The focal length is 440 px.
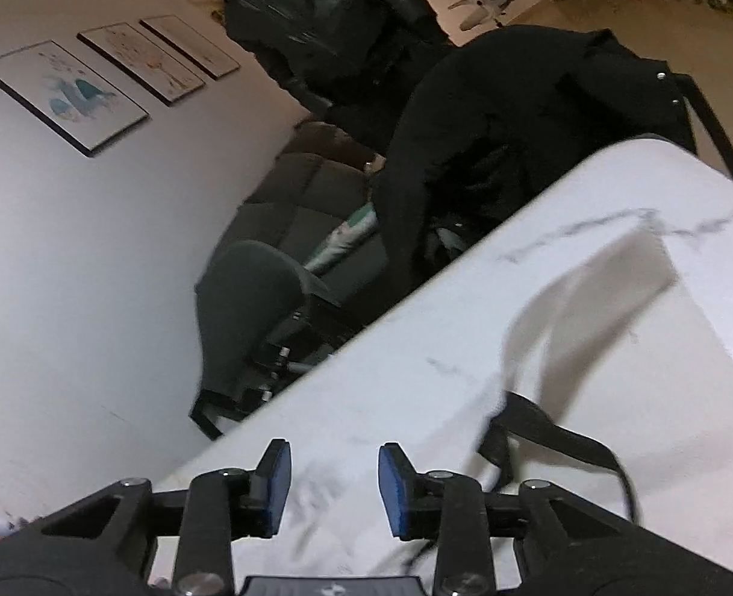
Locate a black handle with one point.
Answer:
(558, 442)

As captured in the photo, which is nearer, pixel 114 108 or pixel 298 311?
pixel 298 311

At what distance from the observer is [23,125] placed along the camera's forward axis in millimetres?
1160

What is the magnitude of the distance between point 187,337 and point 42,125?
3.250ft

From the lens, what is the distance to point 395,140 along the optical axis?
771mm

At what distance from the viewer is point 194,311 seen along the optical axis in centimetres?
139.8

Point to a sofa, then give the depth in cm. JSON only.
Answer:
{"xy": [311, 194], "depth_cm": 194.6}

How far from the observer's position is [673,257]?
0.25 metres

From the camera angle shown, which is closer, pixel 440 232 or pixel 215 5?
pixel 440 232

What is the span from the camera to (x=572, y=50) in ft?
2.11

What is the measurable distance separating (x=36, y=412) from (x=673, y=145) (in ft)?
3.97

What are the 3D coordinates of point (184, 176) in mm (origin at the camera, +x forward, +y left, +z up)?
(1735, 756, 529)

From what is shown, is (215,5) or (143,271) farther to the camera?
(215,5)

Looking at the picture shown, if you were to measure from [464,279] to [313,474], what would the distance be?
0.23 m

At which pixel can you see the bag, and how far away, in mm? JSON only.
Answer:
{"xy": [599, 349], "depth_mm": 255}

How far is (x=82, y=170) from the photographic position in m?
1.30

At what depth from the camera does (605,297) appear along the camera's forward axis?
27.6 cm

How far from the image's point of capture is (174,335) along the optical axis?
50.42 inches

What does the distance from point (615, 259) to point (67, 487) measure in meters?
1.07

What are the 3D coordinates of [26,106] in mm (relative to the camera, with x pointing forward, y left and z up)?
(1198, 1233, 762)

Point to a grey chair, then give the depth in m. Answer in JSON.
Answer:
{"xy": [249, 302], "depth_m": 1.232}
